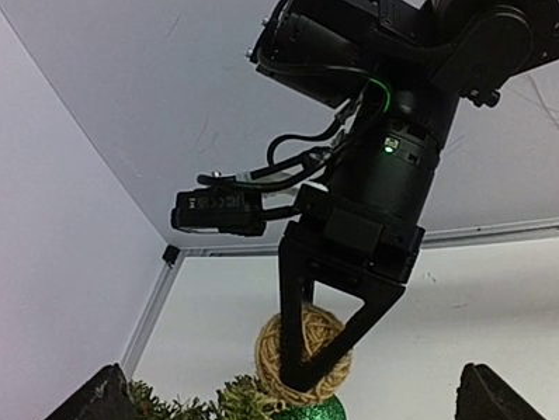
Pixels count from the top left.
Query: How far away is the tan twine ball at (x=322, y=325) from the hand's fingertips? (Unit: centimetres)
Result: 15.4cm
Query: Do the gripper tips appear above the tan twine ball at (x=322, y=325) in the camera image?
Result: no
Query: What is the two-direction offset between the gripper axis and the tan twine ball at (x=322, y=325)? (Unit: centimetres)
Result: 1.3cm right, 10.0cm down
